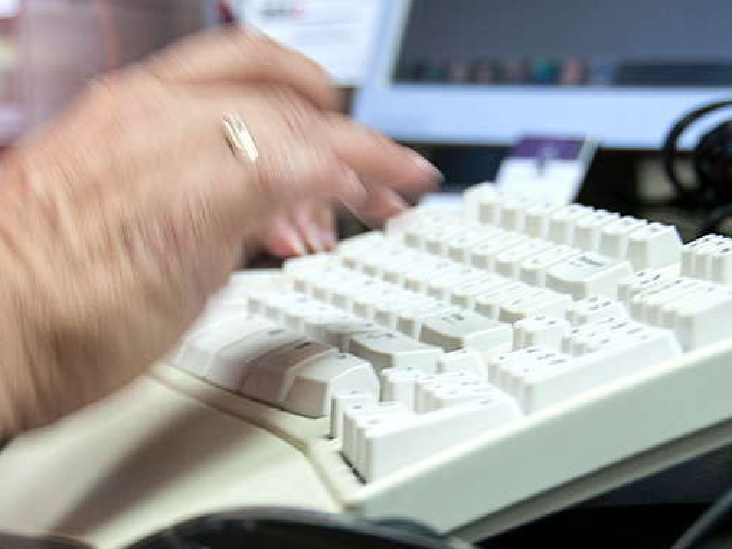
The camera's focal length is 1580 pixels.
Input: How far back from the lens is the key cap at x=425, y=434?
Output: 0.346 metres
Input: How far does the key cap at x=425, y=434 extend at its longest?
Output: 0.039 metres
